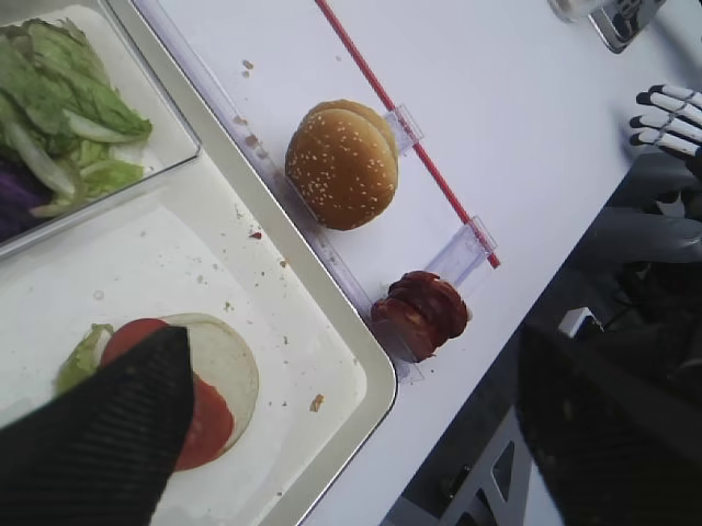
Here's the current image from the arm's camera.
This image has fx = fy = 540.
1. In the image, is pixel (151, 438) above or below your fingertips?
In the image, pixel (151, 438) is below the fingertips.
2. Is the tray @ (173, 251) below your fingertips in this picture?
No.
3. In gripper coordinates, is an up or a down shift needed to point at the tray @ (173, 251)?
Move the gripper down.
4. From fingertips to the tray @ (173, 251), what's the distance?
About 26.0 cm straight-line.
